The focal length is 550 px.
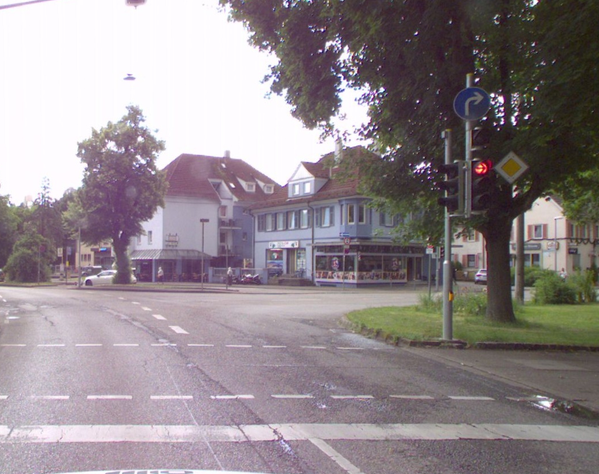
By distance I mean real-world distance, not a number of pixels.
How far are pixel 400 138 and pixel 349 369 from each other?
37.3 ft

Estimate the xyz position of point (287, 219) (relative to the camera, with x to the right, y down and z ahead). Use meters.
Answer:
(-1.55, -1.53, 52.26)

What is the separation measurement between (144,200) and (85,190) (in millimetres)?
5381

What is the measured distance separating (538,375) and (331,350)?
3091 mm

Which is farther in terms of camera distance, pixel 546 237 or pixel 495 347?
pixel 546 237

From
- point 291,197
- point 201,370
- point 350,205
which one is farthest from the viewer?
point 291,197

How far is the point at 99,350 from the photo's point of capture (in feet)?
29.3

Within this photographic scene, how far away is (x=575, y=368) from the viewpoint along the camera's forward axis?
9778 millimetres

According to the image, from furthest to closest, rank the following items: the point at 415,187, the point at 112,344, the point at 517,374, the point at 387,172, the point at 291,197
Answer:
the point at 291,197 → the point at 387,172 → the point at 415,187 → the point at 112,344 → the point at 517,374

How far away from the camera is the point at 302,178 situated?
5138 centimetres

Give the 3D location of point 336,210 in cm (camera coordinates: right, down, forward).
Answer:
(244, -211, 4779)

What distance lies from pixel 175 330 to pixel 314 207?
37.9 metres

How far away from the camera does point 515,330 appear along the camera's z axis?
14.8 m

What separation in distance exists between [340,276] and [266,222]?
10884 mm

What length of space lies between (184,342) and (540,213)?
5513 centimetres

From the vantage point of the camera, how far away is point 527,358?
1052 cm

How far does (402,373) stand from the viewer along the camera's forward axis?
8478 millimetres

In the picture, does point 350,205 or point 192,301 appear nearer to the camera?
point 192,301

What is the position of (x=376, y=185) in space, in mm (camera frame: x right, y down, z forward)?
(1809, -1321, 15893)

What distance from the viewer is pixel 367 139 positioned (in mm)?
18237

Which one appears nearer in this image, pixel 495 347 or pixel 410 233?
pixel 495 347

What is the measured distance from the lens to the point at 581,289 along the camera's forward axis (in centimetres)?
2993

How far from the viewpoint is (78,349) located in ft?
29.5
